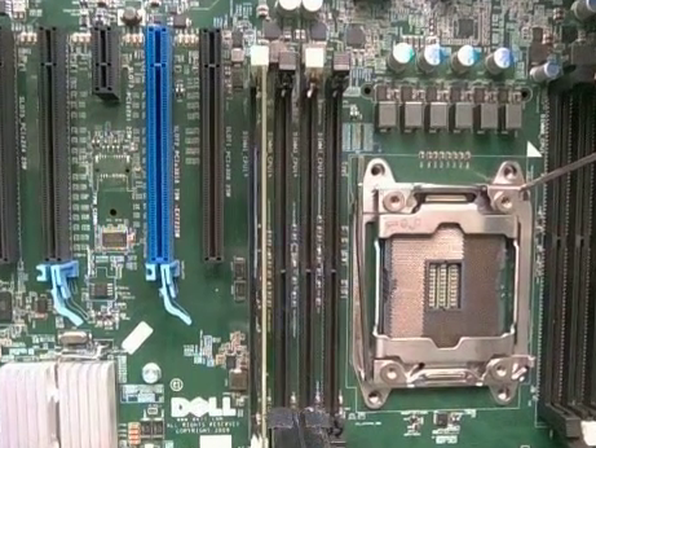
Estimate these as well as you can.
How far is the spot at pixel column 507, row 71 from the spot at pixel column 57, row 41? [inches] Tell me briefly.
Roughly 7.1 inches.

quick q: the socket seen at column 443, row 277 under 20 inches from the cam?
Yes.

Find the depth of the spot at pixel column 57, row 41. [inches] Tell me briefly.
7.4 inches or so.

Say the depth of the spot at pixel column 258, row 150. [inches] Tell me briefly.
I'd say 7.5 inches.

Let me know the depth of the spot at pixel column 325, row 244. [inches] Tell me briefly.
Somewhere near 8.2 inches.

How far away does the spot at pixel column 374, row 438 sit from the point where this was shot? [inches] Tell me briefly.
The camera is 8.4 inches from the spot at pixel column 374, row 438.

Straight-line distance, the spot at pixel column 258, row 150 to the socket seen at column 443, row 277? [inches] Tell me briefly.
About 3.7 inches.

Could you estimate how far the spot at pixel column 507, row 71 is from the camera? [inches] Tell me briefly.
Its depth is about 8.6 inches.

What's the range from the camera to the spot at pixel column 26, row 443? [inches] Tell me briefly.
The depth is 7.4 inches.

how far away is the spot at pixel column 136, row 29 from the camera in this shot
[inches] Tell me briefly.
Close to 7.9 inches.

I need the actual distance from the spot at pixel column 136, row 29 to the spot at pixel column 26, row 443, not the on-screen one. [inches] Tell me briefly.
Straight line: 6.7 inches.

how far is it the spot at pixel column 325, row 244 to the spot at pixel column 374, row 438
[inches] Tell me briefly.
Estimated: 3.4 inches.

